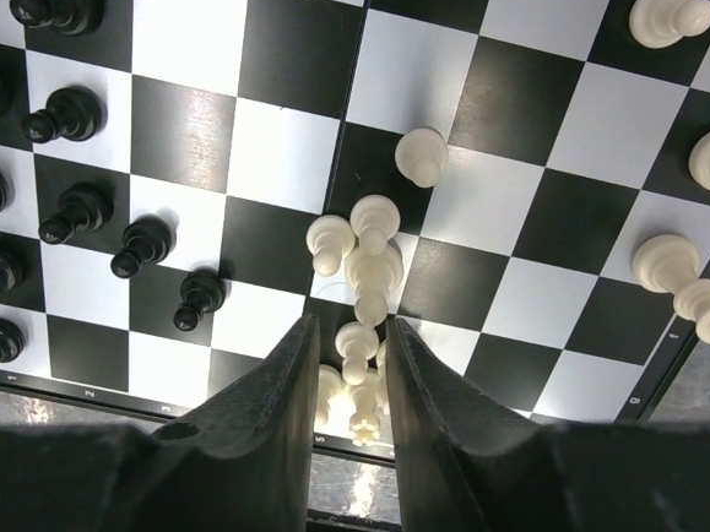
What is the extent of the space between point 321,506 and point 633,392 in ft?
0.513

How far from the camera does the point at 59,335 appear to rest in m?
0.203

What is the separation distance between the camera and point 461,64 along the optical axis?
150mm

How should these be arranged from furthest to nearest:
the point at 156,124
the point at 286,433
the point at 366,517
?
the point at 366,517 → the point at 156,124 → the point at 286,433

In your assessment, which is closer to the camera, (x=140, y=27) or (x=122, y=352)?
(x=140, y=27)

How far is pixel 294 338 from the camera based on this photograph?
12.3 centimetres

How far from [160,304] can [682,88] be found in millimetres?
183

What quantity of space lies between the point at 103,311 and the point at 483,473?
184 millimetres

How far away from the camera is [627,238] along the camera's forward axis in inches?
6.76

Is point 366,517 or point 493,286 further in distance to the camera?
point 366,517

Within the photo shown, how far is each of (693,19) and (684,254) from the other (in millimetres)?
72

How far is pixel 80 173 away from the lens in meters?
0.172

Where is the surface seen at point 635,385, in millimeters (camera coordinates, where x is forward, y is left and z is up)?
(198, -107, -45)

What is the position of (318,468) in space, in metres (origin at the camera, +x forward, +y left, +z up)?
(0.251, 0.017, -0.097)

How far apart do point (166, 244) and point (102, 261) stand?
0.090 feet

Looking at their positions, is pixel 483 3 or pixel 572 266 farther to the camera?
pixel 572 266

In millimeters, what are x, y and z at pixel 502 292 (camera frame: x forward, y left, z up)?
(183, -51, -9)

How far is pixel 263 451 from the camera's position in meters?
0.061

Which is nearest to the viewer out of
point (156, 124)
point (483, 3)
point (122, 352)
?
point (483, 3)

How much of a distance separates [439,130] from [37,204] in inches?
5.32

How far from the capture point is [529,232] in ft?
0.565

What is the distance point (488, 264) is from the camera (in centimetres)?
17.8

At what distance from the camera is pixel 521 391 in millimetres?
203
